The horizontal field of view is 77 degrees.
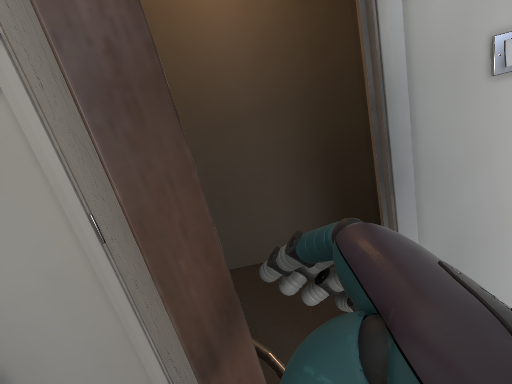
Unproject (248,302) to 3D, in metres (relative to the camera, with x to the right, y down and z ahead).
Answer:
(-0.048, 0.703, 2.036)

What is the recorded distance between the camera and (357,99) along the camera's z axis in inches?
77.22

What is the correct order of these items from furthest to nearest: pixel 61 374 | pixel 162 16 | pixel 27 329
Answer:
pixel 162 16, pixel 61 374, pixel 27 329

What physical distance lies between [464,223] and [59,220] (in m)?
1.095

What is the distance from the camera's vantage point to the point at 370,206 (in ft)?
7.302

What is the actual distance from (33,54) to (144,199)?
15.4 centimetres

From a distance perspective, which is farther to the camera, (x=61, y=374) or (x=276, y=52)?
(x=276, y=52)

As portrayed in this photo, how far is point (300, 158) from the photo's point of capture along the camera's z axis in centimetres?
210.1

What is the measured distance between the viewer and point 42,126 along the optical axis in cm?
76.3

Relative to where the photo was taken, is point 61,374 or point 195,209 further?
point 61,374

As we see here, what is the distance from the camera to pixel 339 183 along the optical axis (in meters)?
2.164

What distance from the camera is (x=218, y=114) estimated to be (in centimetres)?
199.8

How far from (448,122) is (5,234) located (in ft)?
3.909

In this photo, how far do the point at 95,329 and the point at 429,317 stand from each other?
1.151 m

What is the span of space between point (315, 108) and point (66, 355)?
1720 mm

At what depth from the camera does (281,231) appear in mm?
2301

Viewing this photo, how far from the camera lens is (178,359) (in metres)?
0.256

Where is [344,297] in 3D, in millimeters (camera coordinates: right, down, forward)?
(56, 67, 203)

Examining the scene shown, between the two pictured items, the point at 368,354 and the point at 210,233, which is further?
the point at 210,233

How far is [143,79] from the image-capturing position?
0.140m

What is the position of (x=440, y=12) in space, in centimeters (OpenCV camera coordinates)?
(39.2, -38.1, 68.0)

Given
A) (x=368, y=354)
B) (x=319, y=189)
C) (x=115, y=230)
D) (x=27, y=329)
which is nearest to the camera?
(x=368, y=354)
